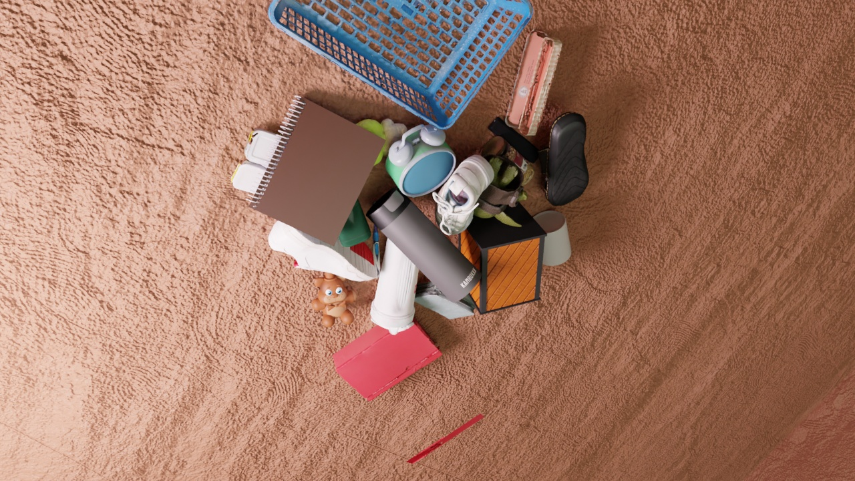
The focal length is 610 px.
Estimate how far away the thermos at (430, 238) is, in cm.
118.1
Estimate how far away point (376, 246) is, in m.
1.248
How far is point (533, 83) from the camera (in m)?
1.118
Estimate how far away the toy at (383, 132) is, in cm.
111.8
